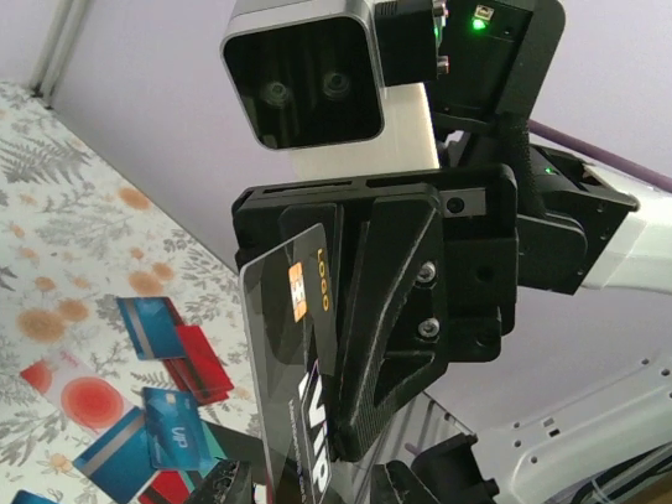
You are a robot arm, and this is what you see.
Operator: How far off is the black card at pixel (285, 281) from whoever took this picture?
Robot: 9.9 centimeters
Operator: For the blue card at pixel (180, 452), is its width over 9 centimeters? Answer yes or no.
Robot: No
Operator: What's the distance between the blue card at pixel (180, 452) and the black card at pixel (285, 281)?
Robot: 41.6 centimeters
